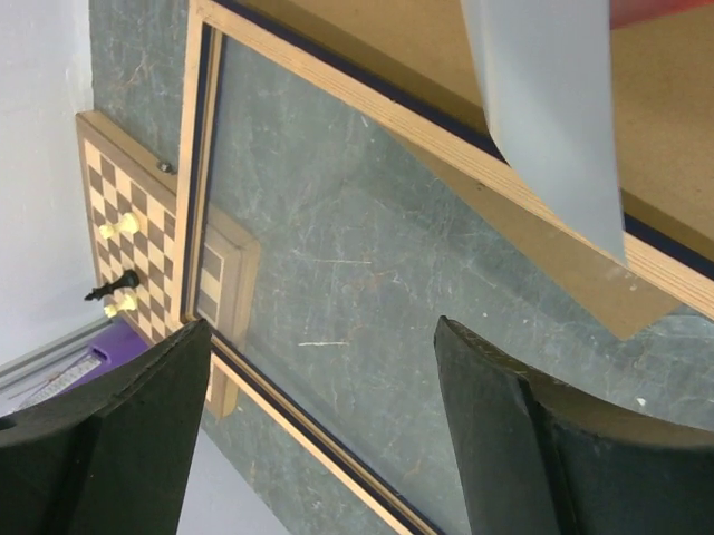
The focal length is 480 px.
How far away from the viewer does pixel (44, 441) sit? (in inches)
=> 2.4
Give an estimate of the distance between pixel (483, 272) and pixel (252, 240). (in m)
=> 0.219
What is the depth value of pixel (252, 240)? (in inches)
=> 17.2
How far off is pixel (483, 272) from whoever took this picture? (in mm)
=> 305
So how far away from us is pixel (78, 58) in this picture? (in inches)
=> 20.1
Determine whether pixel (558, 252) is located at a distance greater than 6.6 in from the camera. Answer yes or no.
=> yes
